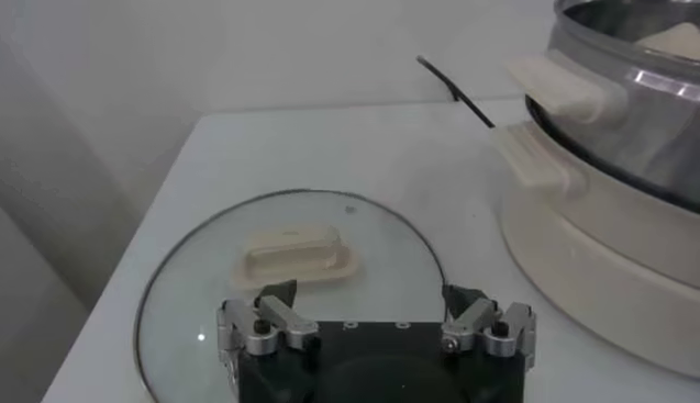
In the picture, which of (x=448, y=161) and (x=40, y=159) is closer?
(x=448, y=161)

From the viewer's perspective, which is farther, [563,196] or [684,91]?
[563,196]

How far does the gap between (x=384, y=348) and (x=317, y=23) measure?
515 millimetres

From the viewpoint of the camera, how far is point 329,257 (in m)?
0.311

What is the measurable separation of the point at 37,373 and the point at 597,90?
0.817 m

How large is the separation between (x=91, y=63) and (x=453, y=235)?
0.590m

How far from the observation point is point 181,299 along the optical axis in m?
0.330

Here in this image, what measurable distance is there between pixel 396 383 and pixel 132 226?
0.788 metres

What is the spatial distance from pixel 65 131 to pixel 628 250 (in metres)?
0.790

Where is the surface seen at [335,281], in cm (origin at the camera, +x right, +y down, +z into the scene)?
(-1.3, 7.5, 34.0)

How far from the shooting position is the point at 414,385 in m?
0.125

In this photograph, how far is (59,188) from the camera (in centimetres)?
68.3

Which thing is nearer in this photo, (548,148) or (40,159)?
(548,148)

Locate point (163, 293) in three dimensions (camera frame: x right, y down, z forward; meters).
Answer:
(-0.174, 0.086, 0.336)

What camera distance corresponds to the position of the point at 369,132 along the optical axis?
0.551m

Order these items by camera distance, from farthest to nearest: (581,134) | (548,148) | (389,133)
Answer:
(389,133) > (548,148) > (581,134)

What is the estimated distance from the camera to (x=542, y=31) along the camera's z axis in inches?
22.52

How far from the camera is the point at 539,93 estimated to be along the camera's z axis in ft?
0.745

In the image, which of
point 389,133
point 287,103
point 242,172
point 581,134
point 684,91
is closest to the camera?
point 684,91

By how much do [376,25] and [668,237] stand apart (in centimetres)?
46.3

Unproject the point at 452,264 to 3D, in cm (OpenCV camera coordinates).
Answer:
(10.2, 6.3, 36.1)

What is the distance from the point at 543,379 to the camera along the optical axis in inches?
10.85

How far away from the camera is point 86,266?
2.692 feet
